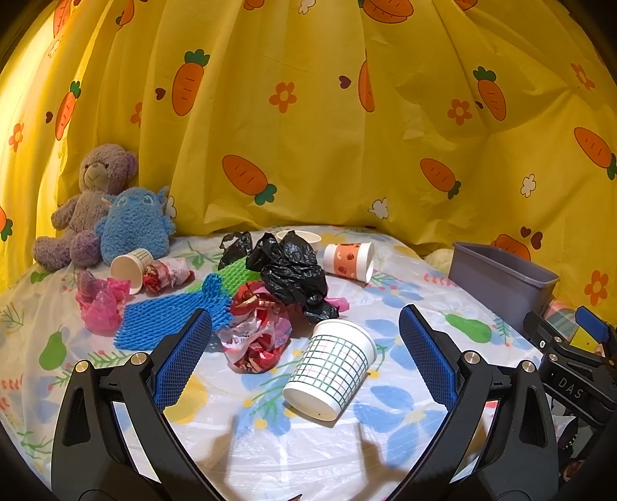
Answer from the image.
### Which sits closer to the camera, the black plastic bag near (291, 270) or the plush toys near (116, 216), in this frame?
The black plastic bag.

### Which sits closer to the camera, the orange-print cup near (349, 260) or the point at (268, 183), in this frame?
The orange-print cup near (349, 260).

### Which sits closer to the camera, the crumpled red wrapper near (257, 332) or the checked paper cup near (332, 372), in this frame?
The checked paper cup.

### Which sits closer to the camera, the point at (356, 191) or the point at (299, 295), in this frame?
The point at (299, 295).

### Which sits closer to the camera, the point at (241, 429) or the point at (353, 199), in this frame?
The point at (241, 429).

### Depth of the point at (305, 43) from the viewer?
Approx. 39.5 centimetres.

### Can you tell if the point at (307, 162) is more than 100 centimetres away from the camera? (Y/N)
N.

